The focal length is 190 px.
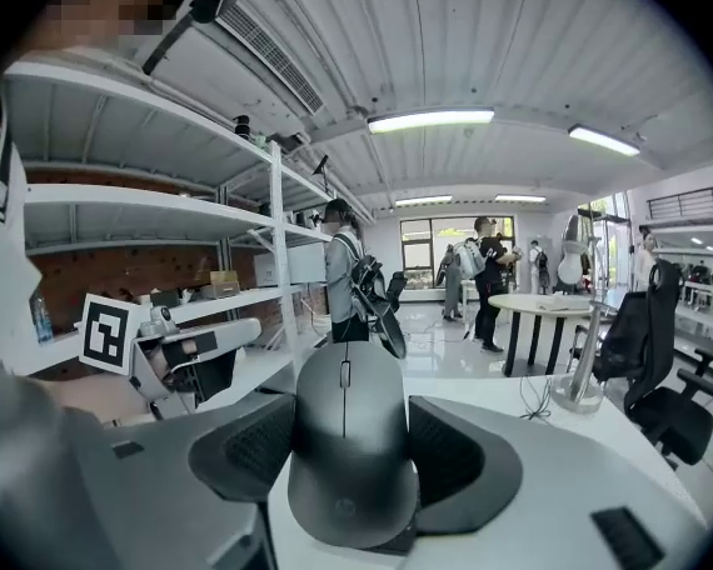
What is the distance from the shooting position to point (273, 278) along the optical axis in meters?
1.344

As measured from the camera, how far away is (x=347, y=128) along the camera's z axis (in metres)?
1.889

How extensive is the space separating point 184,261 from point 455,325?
382.0 centimetres

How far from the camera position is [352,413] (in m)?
0.074

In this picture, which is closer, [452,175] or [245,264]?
[245,264]

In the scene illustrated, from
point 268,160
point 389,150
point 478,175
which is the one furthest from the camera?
point 478,175

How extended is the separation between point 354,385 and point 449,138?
3.268 meters

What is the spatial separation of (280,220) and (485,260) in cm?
221.3

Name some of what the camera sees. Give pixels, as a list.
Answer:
- mouse (348,445)

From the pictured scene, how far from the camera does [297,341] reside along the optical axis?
122.7 cm

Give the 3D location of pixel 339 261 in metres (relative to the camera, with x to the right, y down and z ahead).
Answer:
(-0.107, -0.147, 1.188)

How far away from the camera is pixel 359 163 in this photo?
2884mm

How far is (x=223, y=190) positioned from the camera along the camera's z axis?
126.7 centimetres

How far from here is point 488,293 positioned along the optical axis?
2038 millimetres

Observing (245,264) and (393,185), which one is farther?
(393,185)

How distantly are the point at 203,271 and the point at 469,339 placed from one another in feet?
10.860

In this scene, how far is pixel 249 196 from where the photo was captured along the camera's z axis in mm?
1538

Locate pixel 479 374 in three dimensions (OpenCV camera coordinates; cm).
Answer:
(132.4, 93.0, 167.9)
